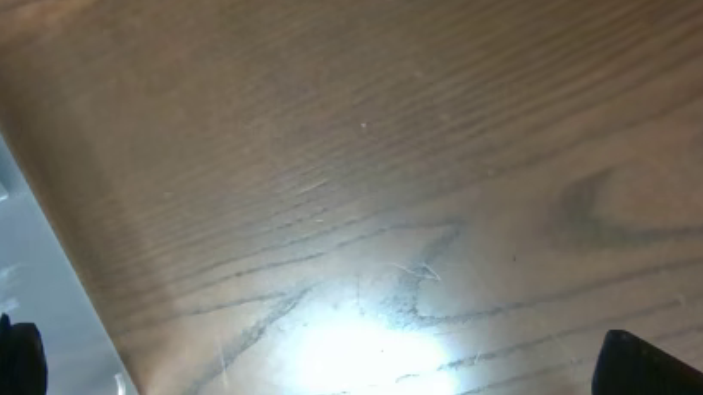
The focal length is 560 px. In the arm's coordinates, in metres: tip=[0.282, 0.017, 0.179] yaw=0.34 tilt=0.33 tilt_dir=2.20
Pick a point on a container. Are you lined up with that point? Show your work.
Container: pixel (54, 306)
Spot straight below the gripper: (356, 197)
Offset right in the picture ≈ -0.167 m
Offset up in the picture ≈ -0.065 m
Picture right, in the arm's axes = (cos(yaw), sin(yaw)) = (cos(0.34), sin(0.34)) = (0.943, 0.333)
Picture up, in the arm's axes = (-sin(yaw), cos(yaw)) = (-0.333, 0.943)
Move = offset right × picture right + offset up × picture up = -0.167 × (0.943, 0.333) + (-0.065) × (-0.333, 0.943) = (-0.136, -0.117) m
Goal = tip + move = (0.282, 0.017) + (-0.136, -0.117) = (0.146, -0.100) m
Distance to move = √((-0.136)² + (-0.117)²) = 0.179 m
Lined up (within 0.02 m)? 0.179 ≥ 0.02, so no
